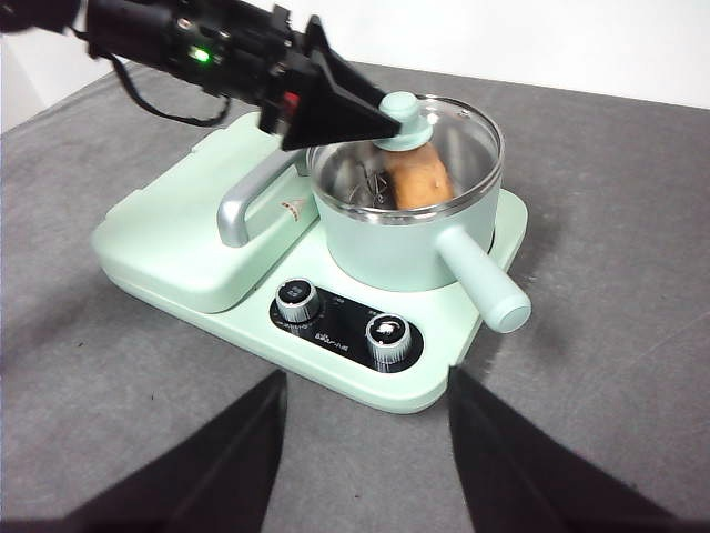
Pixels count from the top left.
What's the camera depth reading for pixel column 430, row 295? No need to be exact. Spell it out. Answer: Forty centimetres
Please report the distance between the lens and pixel column 251, row 293. No need to be exact. Spell it out. Answer: Forty-three centimetres
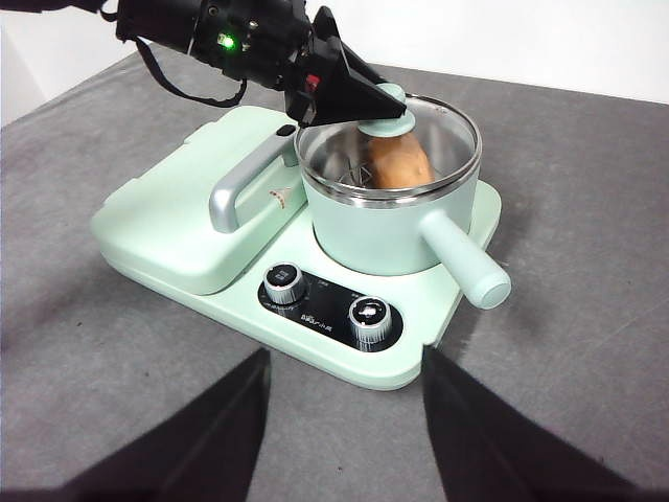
What's the camera depth reading for pixel column 304, row 131? No need to be exact. Spell it out. Answer: Forty-one centimetres
Please report the distance between the lens and pixel column 405, row 115. No need to be exact. Spell it out. Answer: Thirty-eight centimetres
